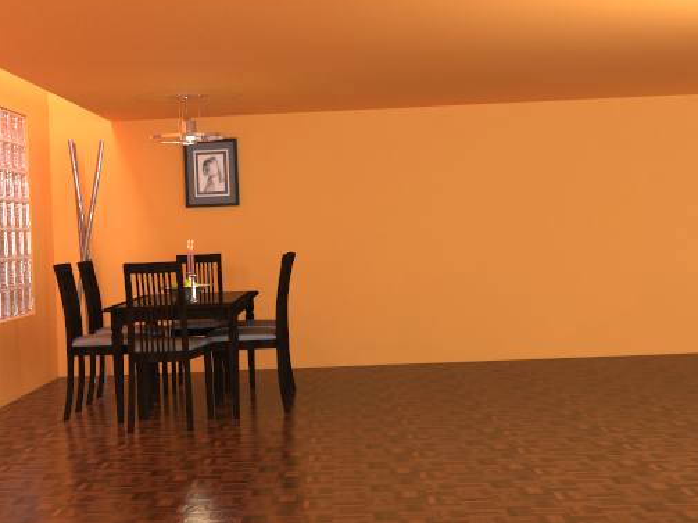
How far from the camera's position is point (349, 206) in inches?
325

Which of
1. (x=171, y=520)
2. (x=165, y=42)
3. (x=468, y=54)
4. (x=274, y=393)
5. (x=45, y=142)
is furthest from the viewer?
(x=45, y=142)

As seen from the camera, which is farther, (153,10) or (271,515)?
(153,10)

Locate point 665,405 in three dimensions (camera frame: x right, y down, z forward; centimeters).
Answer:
(152, 69, 604)

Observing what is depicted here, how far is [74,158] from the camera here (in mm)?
7891

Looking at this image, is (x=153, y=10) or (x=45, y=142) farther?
(x=45, y=142)

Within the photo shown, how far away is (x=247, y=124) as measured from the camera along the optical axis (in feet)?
27.0

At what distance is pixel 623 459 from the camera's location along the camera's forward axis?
473cm

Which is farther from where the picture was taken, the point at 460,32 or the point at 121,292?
the point at 121,292

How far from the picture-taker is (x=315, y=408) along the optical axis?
20.8 ft

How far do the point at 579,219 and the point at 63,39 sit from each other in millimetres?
4413

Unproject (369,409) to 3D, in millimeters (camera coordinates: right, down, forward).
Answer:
(103, 747, 6240)

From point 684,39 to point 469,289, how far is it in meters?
2.96

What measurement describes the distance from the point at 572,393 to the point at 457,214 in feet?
6.61

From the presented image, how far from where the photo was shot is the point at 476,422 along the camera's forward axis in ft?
18.8

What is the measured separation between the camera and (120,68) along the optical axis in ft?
18.7

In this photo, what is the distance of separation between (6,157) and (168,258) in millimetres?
1476

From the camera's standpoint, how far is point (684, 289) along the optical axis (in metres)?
8.29

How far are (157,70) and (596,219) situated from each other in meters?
3.60

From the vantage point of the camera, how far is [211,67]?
582 centimetres

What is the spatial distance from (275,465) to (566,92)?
12.5 feet

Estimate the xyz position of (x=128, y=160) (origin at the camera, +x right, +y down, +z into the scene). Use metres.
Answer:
(-1.49, -0.68, 8.24)

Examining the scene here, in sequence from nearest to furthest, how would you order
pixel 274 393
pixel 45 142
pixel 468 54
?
pixel 468 54, pixel 274 393, pixel 45 142
